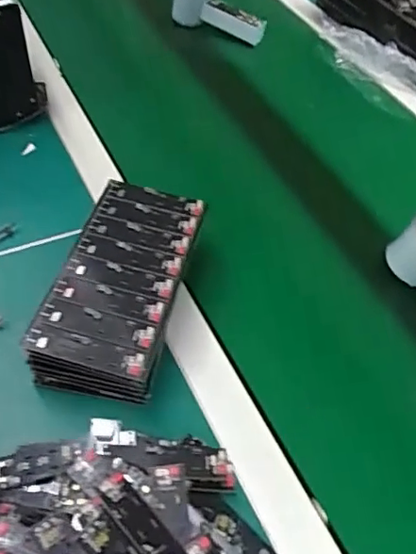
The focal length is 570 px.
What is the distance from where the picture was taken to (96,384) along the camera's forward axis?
456 millimetres

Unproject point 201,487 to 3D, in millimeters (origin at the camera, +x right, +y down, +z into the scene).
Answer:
(-5, 151, 417)

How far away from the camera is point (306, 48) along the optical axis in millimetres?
942

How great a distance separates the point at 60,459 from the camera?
1.379 feet

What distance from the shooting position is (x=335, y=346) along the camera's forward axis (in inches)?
27.23

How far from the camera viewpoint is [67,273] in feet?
1.589

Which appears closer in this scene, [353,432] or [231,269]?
[231,269]

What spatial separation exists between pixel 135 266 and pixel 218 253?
6.09 inches

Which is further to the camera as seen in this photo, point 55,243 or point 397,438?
point 397,438

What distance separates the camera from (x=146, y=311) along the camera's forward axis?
1.513 ft

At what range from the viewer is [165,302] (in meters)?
0.467

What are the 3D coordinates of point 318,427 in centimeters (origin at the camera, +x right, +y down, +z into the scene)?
(14.1, 19.3, 74.9)

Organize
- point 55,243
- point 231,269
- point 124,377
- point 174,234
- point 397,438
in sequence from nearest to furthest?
point 124,377 → point 174,234 → point 55,243 → point 231,269 → point 397,438

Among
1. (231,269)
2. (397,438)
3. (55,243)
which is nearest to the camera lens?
(55,243)

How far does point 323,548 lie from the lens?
0.554m

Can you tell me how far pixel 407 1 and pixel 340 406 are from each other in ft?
2.033

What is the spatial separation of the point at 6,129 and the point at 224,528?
51.7 cm

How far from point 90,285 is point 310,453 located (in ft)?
1.413

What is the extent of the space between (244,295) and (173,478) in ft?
1.007

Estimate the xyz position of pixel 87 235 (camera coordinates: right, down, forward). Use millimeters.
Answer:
(-109, -38, 509)

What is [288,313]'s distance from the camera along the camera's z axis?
2.216 feet

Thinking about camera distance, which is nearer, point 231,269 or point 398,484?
point 231,269

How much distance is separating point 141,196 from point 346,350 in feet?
1.037
